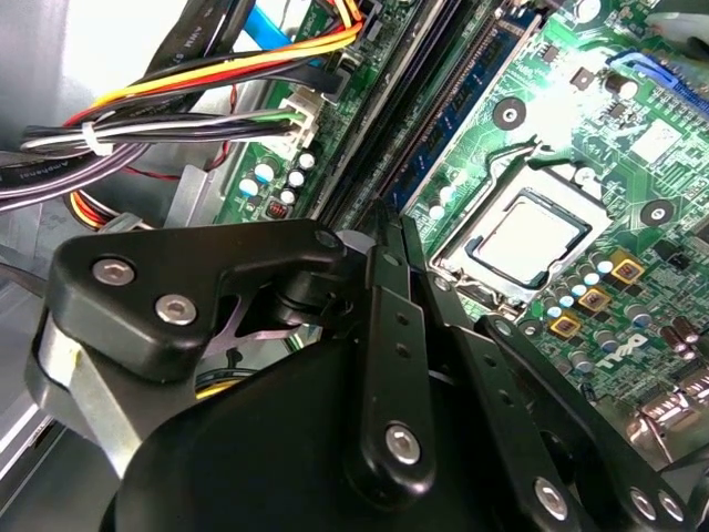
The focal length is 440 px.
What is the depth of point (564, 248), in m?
0.182
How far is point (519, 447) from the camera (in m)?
0.076
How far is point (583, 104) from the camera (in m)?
0.156
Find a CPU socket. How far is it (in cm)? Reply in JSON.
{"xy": [535, 222], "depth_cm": 17.7}
